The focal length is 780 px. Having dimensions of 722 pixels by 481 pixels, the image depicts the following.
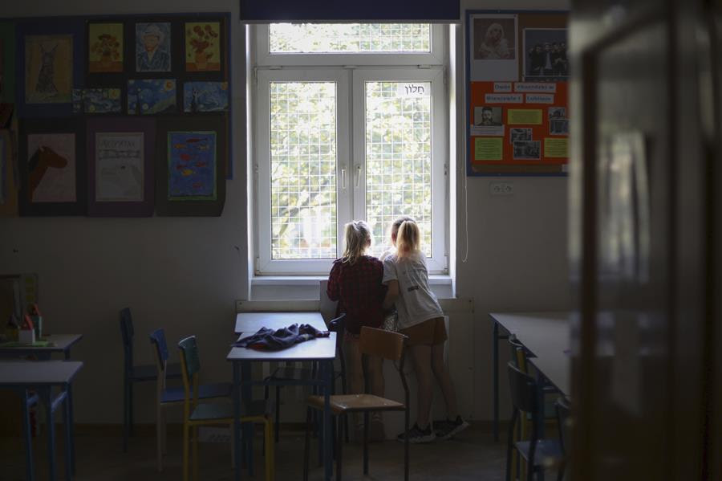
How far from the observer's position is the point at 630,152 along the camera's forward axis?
1115 millimetres

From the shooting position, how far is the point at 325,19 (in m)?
5.11

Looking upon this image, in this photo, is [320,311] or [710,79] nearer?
[710,79]

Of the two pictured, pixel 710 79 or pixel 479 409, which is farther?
pixel 479 409

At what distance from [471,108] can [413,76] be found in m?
0.51

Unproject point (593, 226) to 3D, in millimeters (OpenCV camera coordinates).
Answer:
(349, -22, 1168)

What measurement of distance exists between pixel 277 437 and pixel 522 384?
92.6 inches

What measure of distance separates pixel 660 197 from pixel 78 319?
475 centimetres

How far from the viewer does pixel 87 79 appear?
513cm

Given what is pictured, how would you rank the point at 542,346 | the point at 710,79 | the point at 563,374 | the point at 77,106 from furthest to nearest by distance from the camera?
the point at 77,106, the point at 542,346, the point at 563,374, the point at 710,79

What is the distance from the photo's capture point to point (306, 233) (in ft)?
17.9

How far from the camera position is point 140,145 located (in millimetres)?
5129

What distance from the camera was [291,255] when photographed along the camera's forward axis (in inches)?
215

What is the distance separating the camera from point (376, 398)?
4.19 metres

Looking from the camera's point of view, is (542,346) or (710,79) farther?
(542,346)

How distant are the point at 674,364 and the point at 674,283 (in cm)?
12

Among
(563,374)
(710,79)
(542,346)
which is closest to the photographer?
(710,79)

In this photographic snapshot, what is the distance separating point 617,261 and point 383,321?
3.84m

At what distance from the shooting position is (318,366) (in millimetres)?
4930

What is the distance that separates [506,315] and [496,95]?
4.74 ft

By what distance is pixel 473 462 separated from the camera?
4.54 meters

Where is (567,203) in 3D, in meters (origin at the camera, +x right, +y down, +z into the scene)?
(1.39, -0.25, 5.24)

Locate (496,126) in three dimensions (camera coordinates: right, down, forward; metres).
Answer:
(0.90, -0.75, 5.14)
